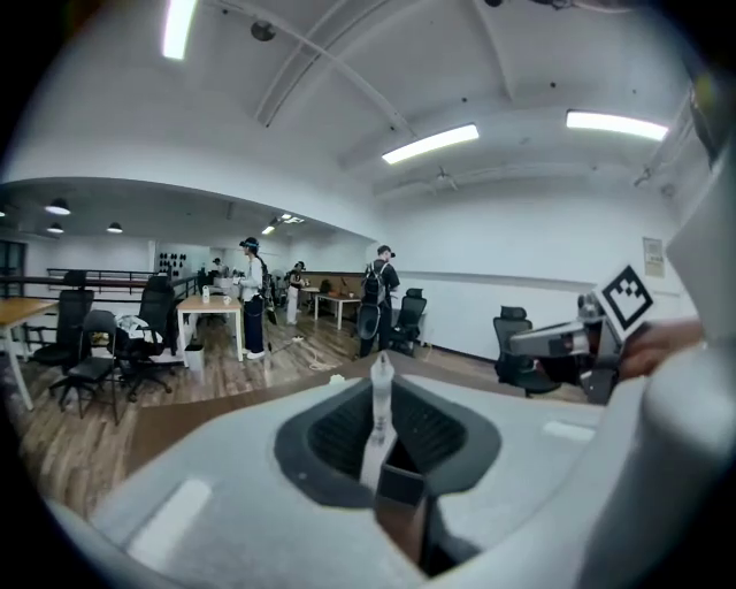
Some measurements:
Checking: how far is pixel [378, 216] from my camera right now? approximately 12.6 feet
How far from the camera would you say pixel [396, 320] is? approximately 10.7 feet
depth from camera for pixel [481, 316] approximately 9.1 feet
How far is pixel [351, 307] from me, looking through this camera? approximately 15.9 feet
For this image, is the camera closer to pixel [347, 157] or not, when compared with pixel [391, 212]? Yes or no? yes
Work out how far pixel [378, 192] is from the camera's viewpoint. approximately 11.7 feet
